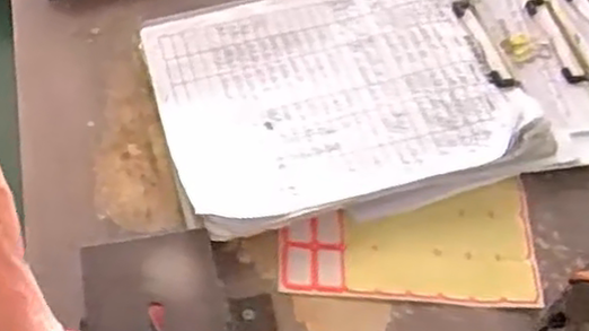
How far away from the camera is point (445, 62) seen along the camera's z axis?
0.696 meters

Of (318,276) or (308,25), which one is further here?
(308,25)

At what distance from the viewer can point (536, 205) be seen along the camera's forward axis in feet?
2.222

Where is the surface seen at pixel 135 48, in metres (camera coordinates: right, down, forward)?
(-0.147, -0.110, 0.719)

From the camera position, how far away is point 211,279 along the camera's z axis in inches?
23.22

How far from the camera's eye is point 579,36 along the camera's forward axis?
74.4 cm

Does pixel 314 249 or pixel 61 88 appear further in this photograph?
pixel 61 88

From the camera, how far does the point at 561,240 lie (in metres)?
0.667

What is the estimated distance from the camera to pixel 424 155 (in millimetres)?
657

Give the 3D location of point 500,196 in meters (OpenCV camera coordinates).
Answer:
(0.161, 0.023, 0.673)

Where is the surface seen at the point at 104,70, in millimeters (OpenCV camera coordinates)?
(-178, -89, 721)

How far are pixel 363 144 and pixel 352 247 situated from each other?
0.277 feet

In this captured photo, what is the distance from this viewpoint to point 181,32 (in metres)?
0.699

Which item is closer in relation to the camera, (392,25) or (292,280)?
(292,280)

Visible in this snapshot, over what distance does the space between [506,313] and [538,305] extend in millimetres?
24

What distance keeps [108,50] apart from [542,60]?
386mm

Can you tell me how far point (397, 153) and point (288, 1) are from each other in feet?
0.581

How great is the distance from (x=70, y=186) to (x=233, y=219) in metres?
0.156

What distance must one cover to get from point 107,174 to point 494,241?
31.8 cm

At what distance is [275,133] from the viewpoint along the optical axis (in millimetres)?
665

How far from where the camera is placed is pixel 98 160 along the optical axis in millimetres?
674
